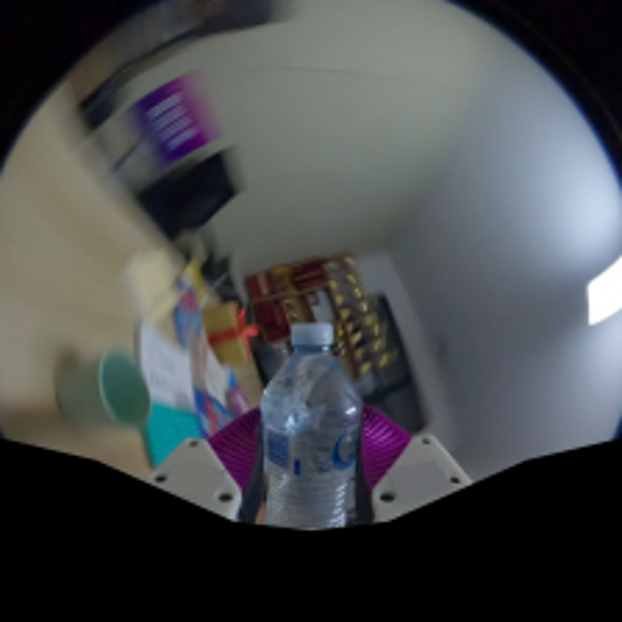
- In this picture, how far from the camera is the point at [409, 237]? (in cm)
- 320.0 cm
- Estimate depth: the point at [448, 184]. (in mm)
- 2074 mm
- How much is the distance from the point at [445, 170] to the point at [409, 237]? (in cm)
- 128.5 cm
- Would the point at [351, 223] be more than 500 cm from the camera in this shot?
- no
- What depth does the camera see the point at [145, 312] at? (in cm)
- 39.1 cm
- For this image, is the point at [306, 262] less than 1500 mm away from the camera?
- no
